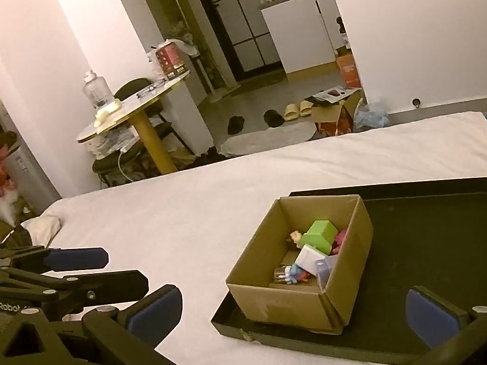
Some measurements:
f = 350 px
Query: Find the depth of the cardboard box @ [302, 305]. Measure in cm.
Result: 43.3 centimeters, roughly.
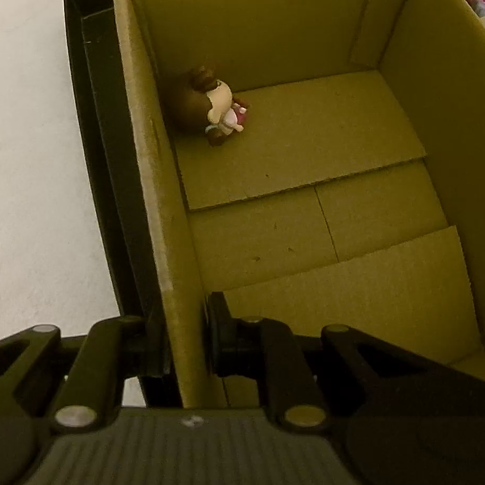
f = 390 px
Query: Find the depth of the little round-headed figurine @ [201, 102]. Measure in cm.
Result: 19.1 centimeters, roughly.
